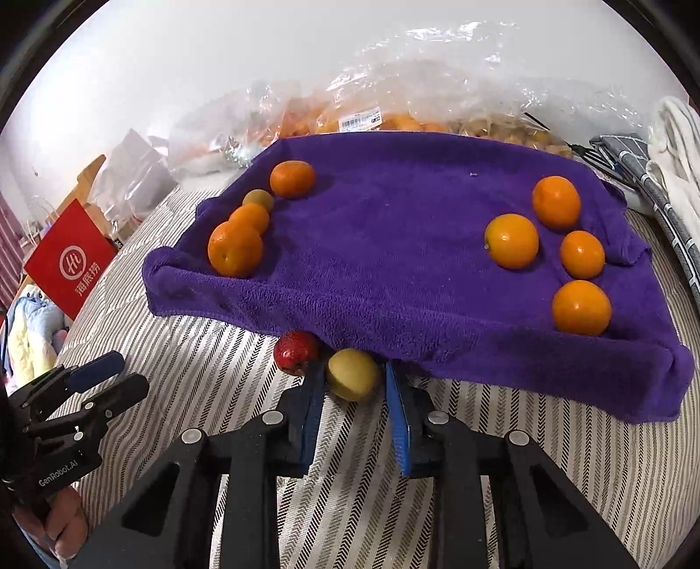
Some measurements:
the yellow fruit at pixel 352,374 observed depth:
0.111 m.
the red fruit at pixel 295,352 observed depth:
0.121 m.
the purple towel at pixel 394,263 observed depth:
0.164 m.
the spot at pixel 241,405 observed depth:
0.127 m.
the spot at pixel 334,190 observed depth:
0.228 m.
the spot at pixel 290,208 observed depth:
0.220 m.
